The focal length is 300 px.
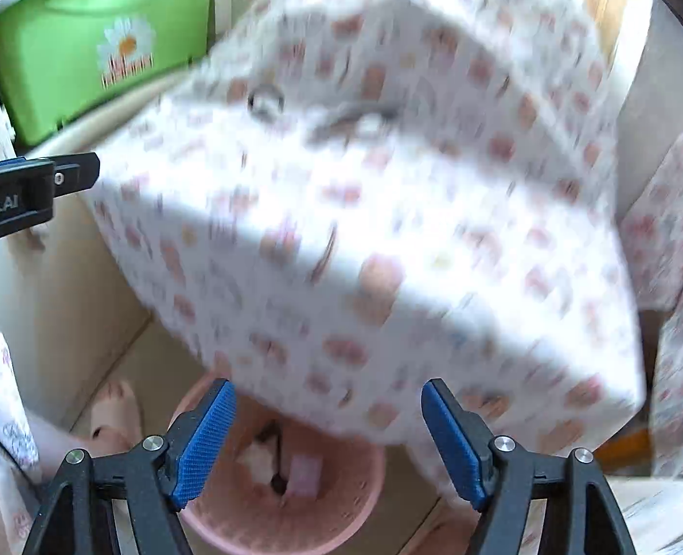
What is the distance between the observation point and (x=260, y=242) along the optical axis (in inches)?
6.61

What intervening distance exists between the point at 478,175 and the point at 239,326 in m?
0.25

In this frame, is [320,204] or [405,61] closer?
[320,204]

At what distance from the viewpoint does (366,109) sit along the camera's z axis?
285 millimetres

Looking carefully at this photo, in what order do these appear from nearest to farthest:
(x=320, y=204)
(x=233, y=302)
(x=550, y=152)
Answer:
(x=320, y=204)
(x=233, y=302)
(x=550, y=152)

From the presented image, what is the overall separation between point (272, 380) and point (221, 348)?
58 millimetres

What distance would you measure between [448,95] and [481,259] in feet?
0.64

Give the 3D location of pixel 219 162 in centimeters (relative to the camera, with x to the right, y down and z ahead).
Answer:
(-9.7, -9.4, 21.6)

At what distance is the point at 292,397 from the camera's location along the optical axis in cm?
26.6

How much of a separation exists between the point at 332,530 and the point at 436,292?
0.28 metres

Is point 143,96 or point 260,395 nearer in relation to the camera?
point 260,395

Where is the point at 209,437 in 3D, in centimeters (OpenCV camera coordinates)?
(-4.2, 5.0, 7.8)

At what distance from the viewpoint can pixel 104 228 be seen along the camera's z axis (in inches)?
9.35

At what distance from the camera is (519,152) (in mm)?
262

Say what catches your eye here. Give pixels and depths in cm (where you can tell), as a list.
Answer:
- strip [354,116]: 25.6 cm
- pink waste basket [330,516]: 28.5 cm
- ring [265,100]

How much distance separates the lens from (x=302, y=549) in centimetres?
20.7

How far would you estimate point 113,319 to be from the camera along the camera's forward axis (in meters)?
0.45

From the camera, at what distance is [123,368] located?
0.48m
